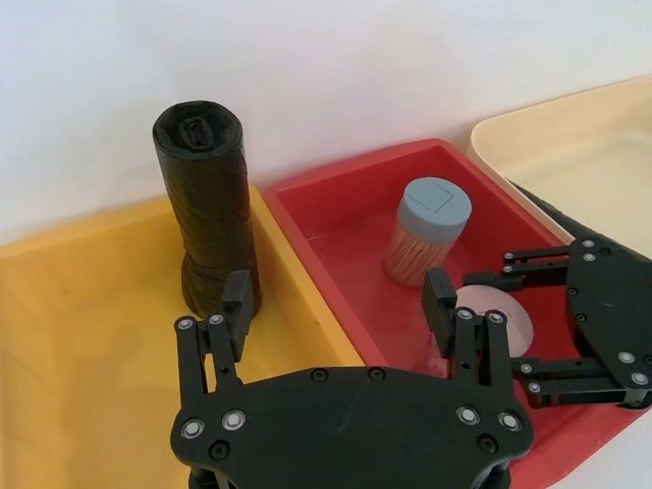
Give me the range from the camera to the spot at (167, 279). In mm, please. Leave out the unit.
319
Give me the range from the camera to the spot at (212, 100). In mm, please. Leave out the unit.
250
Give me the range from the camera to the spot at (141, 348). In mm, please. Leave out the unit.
284
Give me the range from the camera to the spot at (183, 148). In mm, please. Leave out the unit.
185
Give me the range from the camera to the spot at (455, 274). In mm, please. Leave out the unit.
352
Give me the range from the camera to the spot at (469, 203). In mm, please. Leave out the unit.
292
